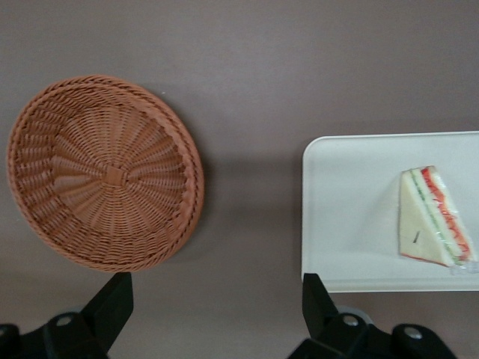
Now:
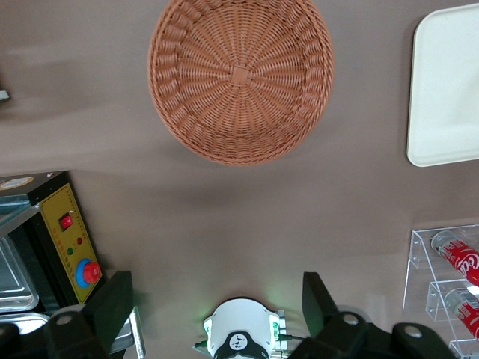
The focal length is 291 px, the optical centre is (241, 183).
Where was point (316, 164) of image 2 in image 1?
[202, 274]
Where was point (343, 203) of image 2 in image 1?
[235, 319]
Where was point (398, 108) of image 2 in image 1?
[291, 226]
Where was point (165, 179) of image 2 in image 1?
[38, 269]
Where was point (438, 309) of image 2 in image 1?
out of view
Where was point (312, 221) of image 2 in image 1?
[200, 334]
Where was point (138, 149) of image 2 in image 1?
[9, 233]
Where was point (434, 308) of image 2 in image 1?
out of view
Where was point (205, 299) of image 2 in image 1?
out of view
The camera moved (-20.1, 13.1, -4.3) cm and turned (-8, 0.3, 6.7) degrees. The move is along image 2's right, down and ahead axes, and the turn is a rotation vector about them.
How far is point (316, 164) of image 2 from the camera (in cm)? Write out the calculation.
Match in image 1: (202, 274)
Lens distortion: small
Without the rotation = (202, 274) rotated by (8, -0.3, -6.7) degrees = (210, 235)
Shift in x = 210 − 316 = -106 px
Pixels from centre = 210 − 241 = -31 px
Depth = (focal length × move right − pixels from centre × move ahead) / shift = (291 × (-20.1) − (-31) × (-4.3)) / (-106) = (-5849.1 − 133.3) / (-106) = -5982.4 / (-106) = 56.4 cm
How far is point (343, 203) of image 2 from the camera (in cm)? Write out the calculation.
Match in image 1: (235, 319)
Lens distortion: small
Without the rotation = (235, 319) rotated by (8, -0.3, -6.7) degrees = (247, 272)
Shift in x = 247 − 343 = -96 px
Pixels from centre = 247 − 241 = 6 px
Depth = (focal length × move right − pixels from centre × move ahead) / shift = (291 × (-20.1) − 6 × (-4.3)) / (-96) = (-5849.1 − (-25.8)) / (-96) = -5823.3 / (-96) = 60.7 cm
